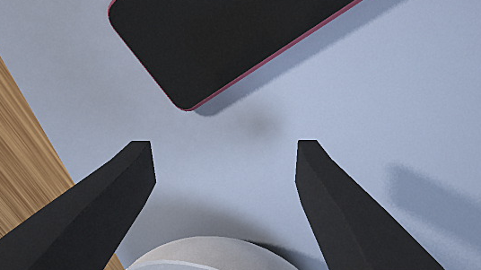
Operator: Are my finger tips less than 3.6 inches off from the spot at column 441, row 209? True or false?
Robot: False
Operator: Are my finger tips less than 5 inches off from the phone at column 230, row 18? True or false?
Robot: True
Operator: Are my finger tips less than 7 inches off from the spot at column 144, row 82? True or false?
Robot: True
